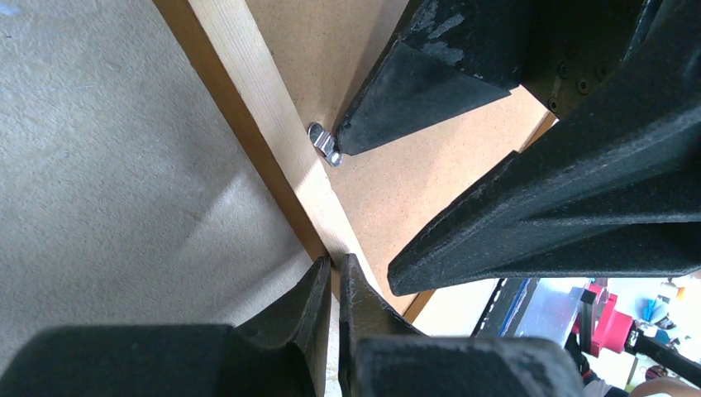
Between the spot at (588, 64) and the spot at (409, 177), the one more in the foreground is the spot at (588, 64).
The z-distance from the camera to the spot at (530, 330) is 50.5cm.
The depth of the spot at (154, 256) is 11.1cm.
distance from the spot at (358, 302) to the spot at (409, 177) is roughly 10.9cm
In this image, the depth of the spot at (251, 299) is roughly 14.3cm.
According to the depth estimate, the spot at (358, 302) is 9.1cm from the camera.
